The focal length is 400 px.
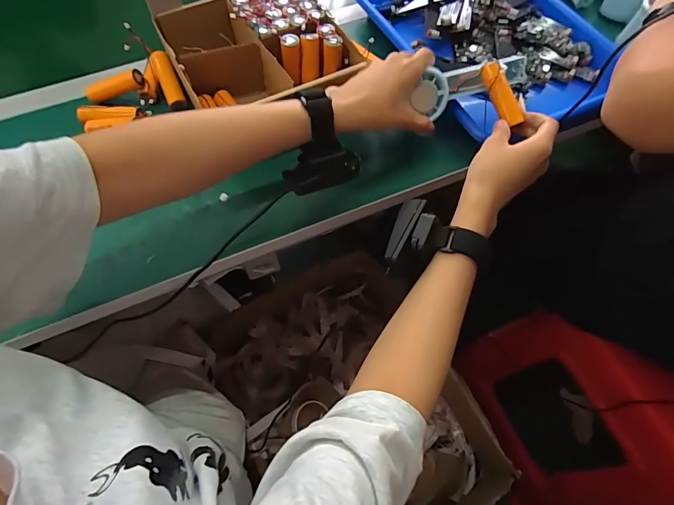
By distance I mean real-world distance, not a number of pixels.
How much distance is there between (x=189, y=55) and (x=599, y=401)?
70.3cm

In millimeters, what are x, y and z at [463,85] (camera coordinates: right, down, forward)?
(137, -181, 428)

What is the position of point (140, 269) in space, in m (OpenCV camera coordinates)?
(-0.196, 0.017, 0.395)

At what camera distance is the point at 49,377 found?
26.3 cm

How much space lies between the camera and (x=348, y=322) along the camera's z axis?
850mm

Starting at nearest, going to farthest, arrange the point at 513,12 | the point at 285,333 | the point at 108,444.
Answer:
the point at 108,444
the point at 513,12
the point at 285,333

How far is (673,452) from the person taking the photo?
505 millimetres

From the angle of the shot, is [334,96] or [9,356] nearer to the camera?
[9,356]

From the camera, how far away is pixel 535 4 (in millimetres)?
548

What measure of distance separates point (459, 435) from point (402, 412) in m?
0.59

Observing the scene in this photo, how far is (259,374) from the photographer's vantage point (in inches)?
32.55

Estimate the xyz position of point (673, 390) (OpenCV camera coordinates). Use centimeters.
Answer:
(42.0, 17.3, 49.4)

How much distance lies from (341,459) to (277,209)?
26.3cm

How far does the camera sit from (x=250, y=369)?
82.7 centimetres

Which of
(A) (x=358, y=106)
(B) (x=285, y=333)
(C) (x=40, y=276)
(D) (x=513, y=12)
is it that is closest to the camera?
(C) (x=40, y=276)

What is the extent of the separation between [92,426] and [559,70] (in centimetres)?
61.5

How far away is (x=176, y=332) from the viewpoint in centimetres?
67.8

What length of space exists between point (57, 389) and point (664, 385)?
65.0cm

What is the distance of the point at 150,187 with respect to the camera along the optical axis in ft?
1.03

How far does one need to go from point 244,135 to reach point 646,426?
61.8 centimetres

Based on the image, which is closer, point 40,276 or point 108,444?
point 108,444

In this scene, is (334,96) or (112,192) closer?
(112,192)

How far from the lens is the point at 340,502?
20.6 cm
